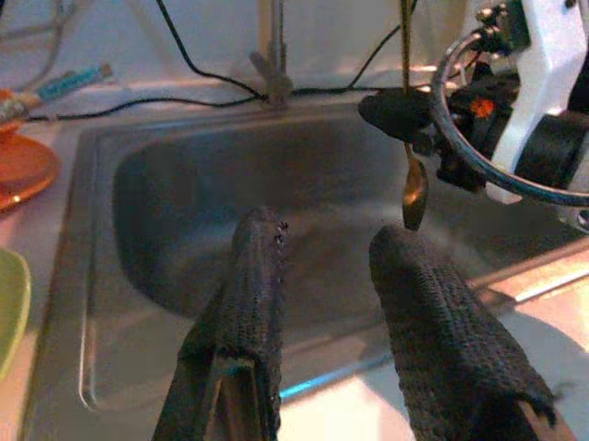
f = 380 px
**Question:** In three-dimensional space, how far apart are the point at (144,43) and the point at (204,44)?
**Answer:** approx. 74 mm

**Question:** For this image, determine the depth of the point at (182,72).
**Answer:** approx. 484 mm

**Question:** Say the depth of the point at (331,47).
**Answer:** approx. 566 mm

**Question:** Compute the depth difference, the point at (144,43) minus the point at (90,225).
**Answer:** approx. 168 mm

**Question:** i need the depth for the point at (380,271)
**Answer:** approx. 88 mm

